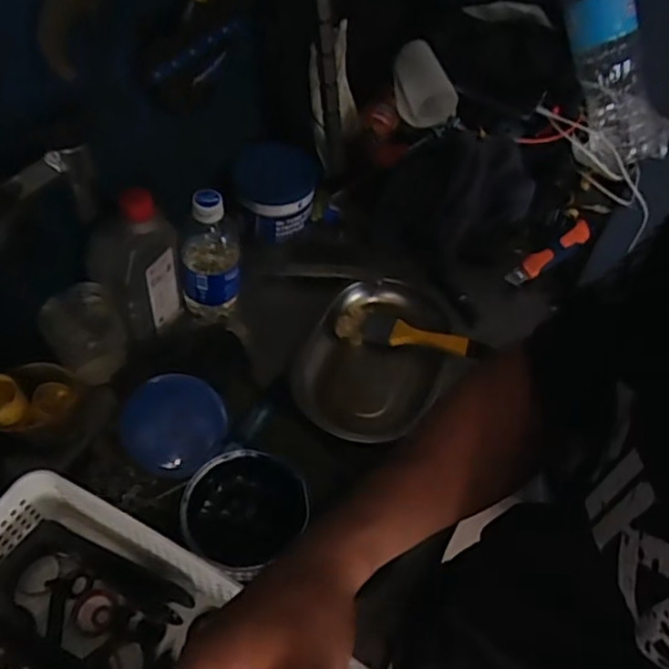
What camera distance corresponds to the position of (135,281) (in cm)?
60.7

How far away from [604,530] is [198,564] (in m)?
0.312

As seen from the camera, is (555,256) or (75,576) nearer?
(75,576)

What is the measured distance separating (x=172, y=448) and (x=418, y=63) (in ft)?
1.936

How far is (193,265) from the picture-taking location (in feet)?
2.343

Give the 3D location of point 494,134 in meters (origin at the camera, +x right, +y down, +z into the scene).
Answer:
(0.220, -0.275, 0.883)

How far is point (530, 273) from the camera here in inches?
31.87

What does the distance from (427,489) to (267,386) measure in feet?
1.058

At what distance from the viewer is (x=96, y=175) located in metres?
0.550

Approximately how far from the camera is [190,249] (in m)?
0.701

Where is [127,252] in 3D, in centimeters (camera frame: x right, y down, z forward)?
(-19.0, -7.5, 59.0)

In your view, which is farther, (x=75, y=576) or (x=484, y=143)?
(x=484, y=143)

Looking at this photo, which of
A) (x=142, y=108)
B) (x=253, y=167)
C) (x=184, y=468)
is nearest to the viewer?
(x=142, y=108)

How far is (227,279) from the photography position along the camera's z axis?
0.692 metres

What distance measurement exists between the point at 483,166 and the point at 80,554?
25.46 inches

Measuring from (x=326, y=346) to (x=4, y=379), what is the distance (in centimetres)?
33.6

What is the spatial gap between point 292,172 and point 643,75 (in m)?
0.589

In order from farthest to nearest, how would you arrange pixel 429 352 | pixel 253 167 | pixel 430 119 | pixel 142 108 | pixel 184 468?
1. pixel 430 119
2. pixel 253 167
3. pixel 429 352
4. pixel 184 468
5. pixel 142 108

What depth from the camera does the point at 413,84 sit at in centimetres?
85.9

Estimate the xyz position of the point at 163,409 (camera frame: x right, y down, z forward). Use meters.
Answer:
(-0.168, 0.074, 0.630)

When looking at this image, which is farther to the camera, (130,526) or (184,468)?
(184,468)

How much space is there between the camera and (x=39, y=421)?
56.0 cm

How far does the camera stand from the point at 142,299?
0.633m
